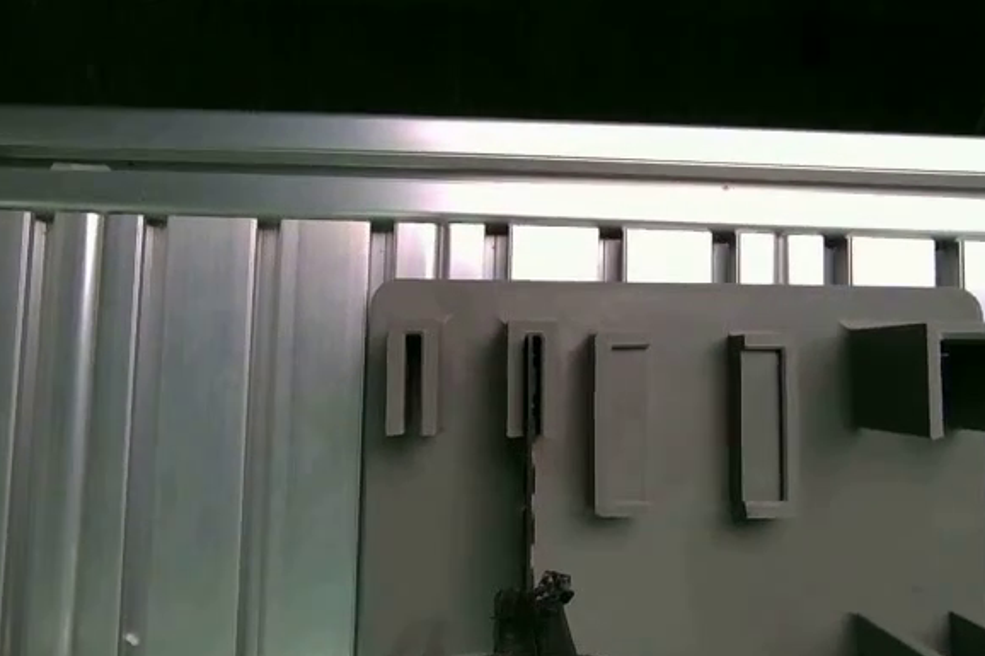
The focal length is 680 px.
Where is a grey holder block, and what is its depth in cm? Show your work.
Position in the image: (766, 421)
Edges: (762, 332), (765, 518)
Size in pixels = sqrt((765 - 762)**2 + (518 - 332)**2) = 186 px
Actual size ~ 5.9 cm
Depth = focal length * actual size / size in pixels = 680 * 5.9 / 186 = 21.6 cm
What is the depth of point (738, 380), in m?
0.218
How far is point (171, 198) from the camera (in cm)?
23.1
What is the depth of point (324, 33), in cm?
100.3
